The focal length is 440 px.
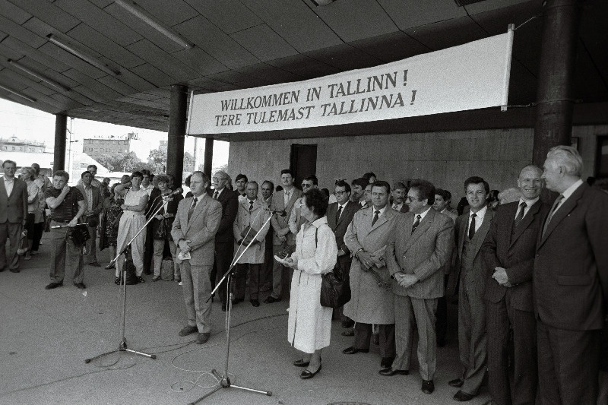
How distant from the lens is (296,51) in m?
6.87

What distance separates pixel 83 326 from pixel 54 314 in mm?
697

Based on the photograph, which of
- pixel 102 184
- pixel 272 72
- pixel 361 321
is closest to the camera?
pixel 361 321

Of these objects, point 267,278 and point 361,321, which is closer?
point 361,321

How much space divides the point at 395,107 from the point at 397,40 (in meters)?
2.04

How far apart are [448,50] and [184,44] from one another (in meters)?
4.98

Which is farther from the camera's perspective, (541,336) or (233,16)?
(233,16)

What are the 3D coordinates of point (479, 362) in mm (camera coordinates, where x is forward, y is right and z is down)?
(3723, 1488, 1355)

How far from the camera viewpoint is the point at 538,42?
18.7ft

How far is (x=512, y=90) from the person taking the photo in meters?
7.82

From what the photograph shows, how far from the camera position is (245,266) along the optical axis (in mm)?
6488

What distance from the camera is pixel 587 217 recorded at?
2.67 meters

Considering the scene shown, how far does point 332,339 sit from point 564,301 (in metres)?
2.89

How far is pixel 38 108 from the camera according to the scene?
1535 cm

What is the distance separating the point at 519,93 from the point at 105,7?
7.30 meters

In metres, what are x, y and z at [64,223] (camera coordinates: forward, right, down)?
(6.75, -3.69, 0.32)

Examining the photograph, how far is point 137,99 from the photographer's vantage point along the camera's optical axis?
11938 mm

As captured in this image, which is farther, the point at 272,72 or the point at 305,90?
the point at 272,72

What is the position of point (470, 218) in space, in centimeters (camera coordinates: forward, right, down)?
(405, 154, 15)

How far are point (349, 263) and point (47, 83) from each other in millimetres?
10803

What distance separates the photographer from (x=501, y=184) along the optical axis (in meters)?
9.23

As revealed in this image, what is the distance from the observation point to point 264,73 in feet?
26.7

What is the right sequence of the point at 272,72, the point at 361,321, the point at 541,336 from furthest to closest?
1. the point at 272,72
2. the point at 361,321
3. the point at 541,336
